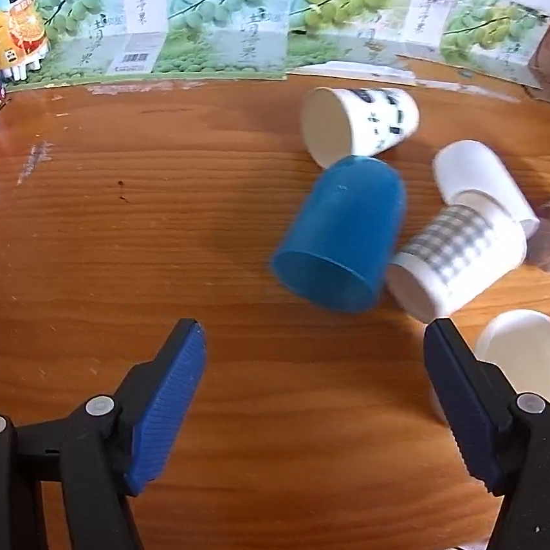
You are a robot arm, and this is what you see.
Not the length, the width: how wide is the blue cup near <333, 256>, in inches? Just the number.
2.6
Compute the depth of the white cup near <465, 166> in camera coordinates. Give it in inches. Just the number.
11.8
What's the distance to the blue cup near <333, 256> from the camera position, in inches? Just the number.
9.1
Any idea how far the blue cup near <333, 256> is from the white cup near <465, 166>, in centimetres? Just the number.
14.7
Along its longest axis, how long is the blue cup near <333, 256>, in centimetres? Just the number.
11.2
